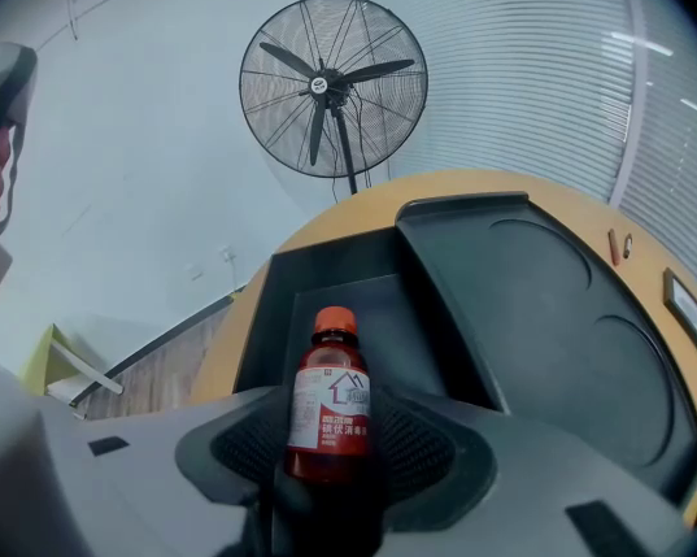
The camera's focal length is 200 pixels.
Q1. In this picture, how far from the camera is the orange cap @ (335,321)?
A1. The depth is 10.4 cm.

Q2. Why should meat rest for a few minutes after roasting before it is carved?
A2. Resting helps the meat hold on to its juices when it is cut.

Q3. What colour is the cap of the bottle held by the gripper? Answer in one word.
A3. Orange

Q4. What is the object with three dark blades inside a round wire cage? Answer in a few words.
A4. A large electric fan

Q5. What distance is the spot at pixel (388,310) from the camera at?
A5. The spot at pixel (388,310) sits about 17.4 cm away.

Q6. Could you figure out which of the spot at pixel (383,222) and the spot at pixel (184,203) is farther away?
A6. The farther one is the spot at pixel (184,203).

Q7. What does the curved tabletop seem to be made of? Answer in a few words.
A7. Light wood or wood laminate

